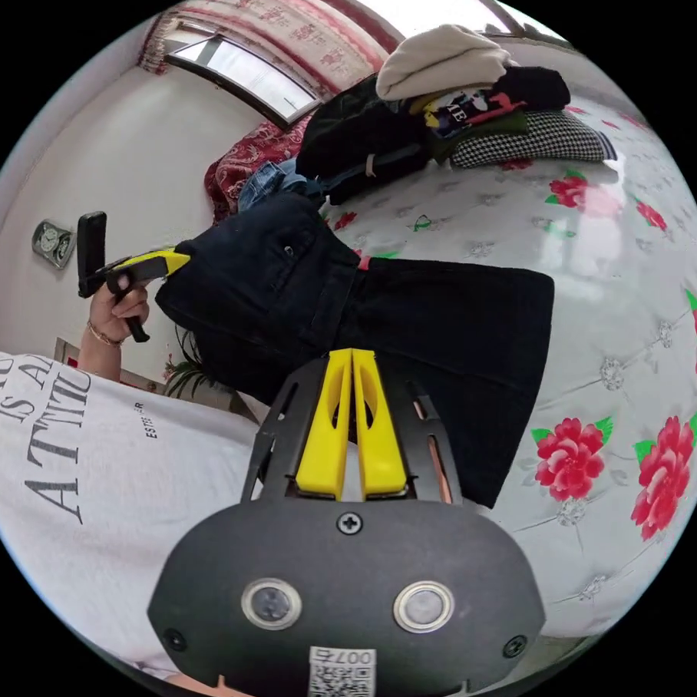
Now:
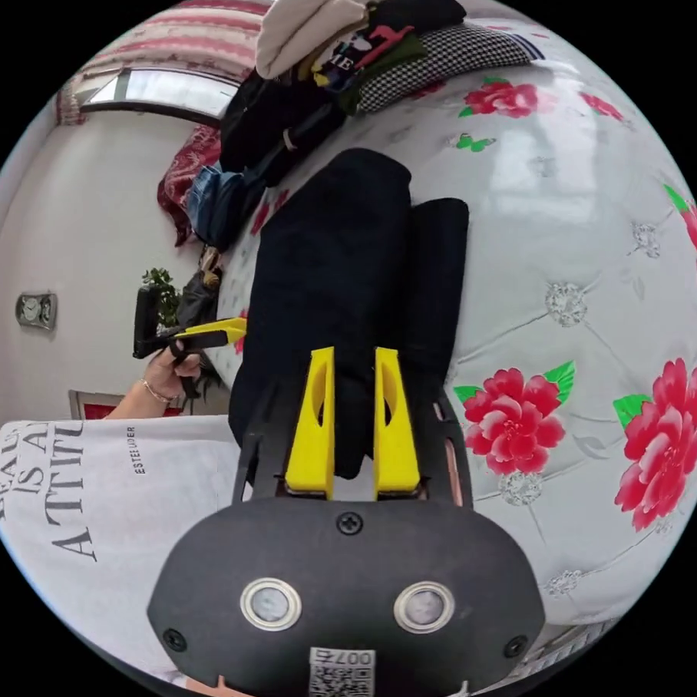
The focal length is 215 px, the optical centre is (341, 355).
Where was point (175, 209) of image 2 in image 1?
[219, 197]
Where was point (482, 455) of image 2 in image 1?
[547, 486]
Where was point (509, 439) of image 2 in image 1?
[567, 472]
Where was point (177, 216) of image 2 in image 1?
[219, 204]
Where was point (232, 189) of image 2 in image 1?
[292, 194]
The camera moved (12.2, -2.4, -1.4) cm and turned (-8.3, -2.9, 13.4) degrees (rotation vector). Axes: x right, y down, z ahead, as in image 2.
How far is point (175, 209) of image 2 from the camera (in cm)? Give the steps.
Match in image 1: (219, 197)
Lens distortion: too large to triangulate
Depth ≈ 123.1 cm
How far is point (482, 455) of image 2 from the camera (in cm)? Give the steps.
Match in image 1: (547, 486)
Lens distortion: too large to triangulate
Depth ≈ 15.0 cm
